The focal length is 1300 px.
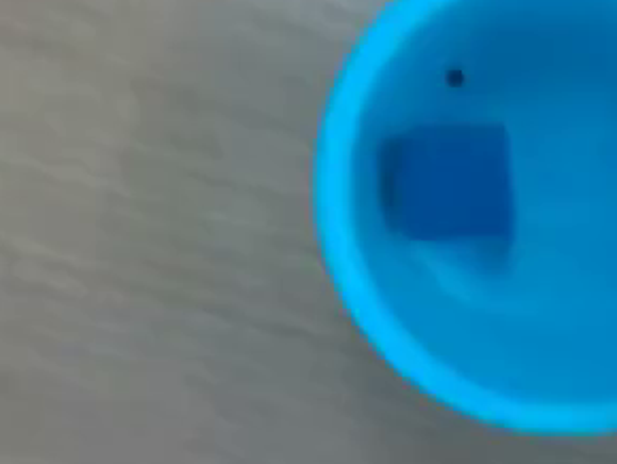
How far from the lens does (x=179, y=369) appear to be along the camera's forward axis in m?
0.357

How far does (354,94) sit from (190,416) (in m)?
0.130

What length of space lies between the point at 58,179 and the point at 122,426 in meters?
0.070

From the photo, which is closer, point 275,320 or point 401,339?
point 401,339

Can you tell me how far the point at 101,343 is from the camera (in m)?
0.360

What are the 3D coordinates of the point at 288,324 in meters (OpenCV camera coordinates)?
(-0.005, 0.025, 0.350)

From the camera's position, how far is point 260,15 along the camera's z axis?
34.1 cm

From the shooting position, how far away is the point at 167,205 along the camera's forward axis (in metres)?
0.352

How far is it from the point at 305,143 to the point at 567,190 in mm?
70

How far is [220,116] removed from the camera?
34.6 cm

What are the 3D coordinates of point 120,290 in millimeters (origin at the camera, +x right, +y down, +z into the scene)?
(-51, 16, 357)

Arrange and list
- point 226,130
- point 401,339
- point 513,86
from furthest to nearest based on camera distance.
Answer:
point 226,130
point 513,86
point 401,339

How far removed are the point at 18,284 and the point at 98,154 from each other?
0.043m

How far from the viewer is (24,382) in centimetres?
36.5

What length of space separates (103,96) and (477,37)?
102mm

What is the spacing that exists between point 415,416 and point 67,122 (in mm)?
122

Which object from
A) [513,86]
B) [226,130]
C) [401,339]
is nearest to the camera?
[401,339]

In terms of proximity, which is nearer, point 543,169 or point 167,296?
point 543,169

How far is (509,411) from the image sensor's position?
0.872 ft

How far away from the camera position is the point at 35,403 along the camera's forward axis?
36.5cm

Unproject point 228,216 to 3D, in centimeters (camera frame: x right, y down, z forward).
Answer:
(-2.1, -0.4, 34.9)

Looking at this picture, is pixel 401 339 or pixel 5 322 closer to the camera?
pixel 401 339

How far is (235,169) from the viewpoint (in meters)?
0.347
